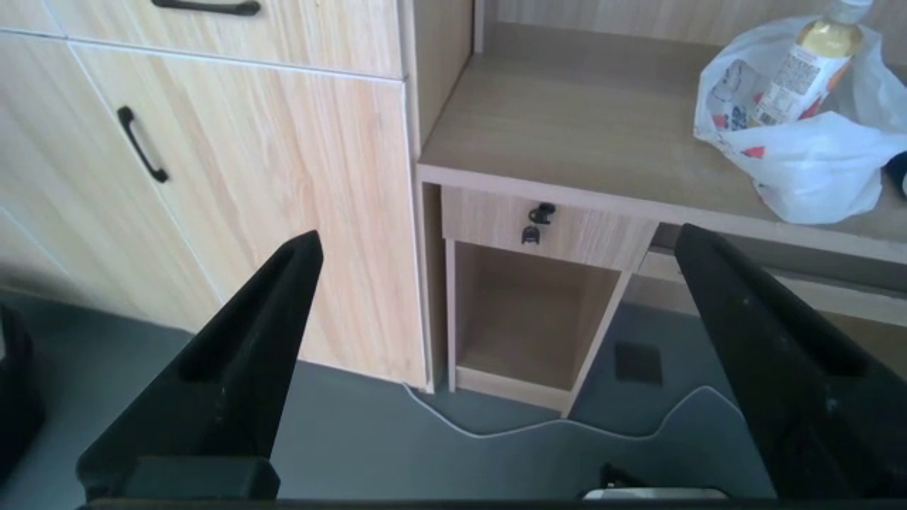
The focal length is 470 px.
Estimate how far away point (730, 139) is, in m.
0.511
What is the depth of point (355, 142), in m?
0.545
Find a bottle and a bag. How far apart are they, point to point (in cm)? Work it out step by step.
Bottle: at (829, 40), depth ~ 50.4 cm
Bag: at (814, 157), depth ~ 46.0 cm
Difference across the image ~ 14.7 cm
Depth difference = 50.4 - 46.0 = 4.4 cm
Straight-line distance = sqrt(difference across the image**2 + depth difference**2) = sqrt(14.7**2 + 4.4**2) = 15.3 cm
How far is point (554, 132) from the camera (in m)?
0.593
